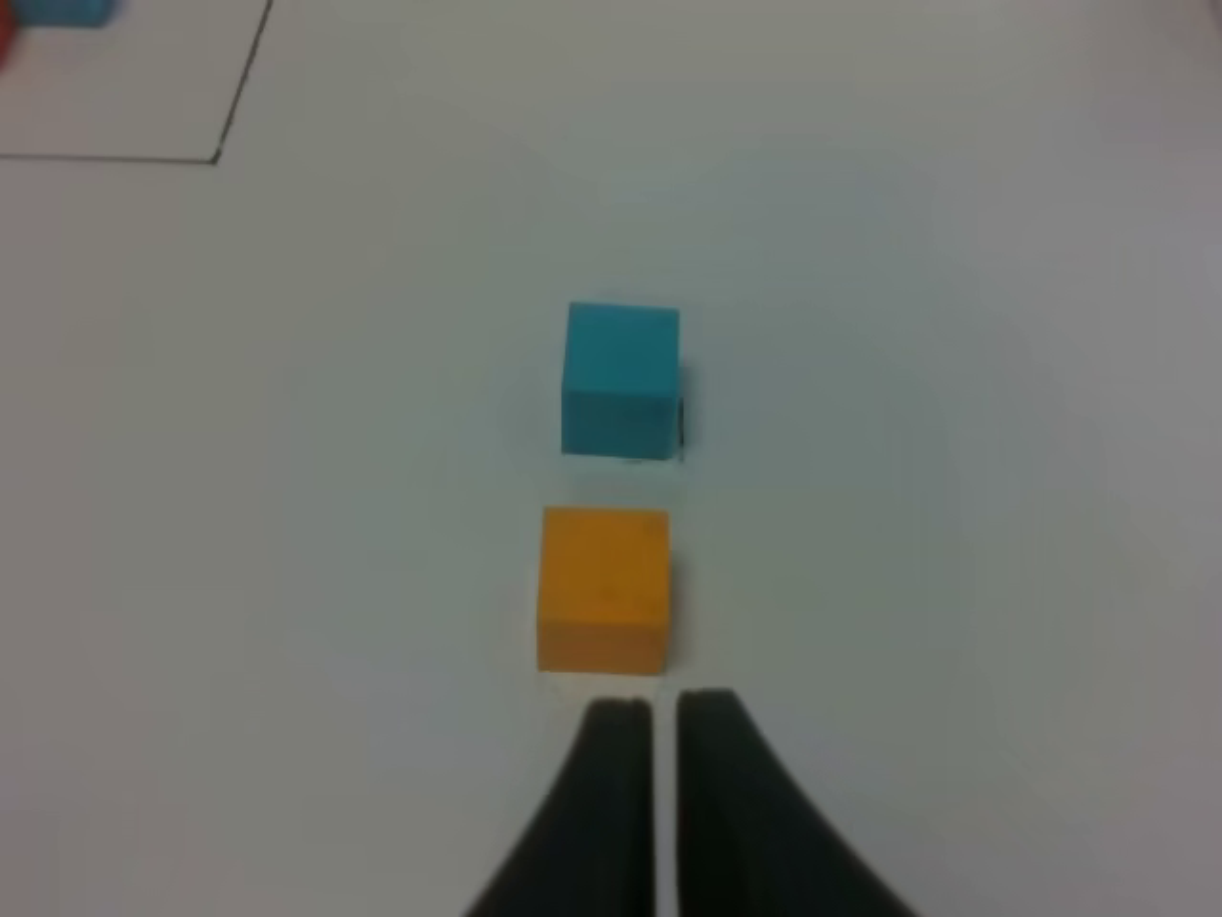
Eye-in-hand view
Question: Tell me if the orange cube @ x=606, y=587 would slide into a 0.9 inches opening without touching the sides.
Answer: no

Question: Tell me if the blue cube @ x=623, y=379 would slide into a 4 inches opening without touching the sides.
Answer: yes

